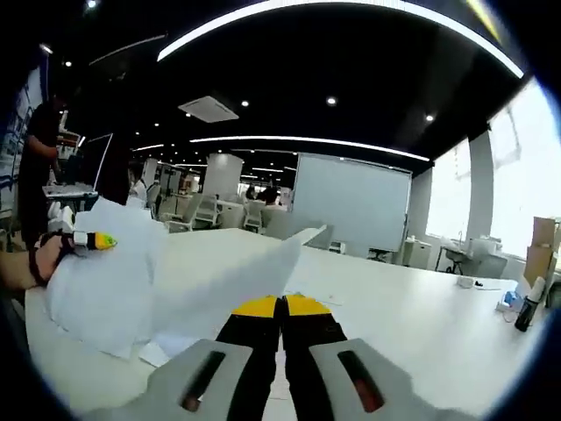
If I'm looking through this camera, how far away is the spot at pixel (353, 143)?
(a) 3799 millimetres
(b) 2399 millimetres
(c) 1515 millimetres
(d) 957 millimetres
(a)
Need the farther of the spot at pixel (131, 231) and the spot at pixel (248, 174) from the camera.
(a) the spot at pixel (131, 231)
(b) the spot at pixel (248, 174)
(b)
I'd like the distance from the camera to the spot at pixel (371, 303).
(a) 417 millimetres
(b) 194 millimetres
(a)
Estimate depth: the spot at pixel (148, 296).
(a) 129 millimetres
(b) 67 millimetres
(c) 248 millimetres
(c)
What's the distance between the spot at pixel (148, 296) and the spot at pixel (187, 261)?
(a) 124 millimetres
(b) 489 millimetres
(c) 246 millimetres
(c)
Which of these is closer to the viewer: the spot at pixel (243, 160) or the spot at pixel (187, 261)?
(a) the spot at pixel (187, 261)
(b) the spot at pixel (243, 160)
(a)
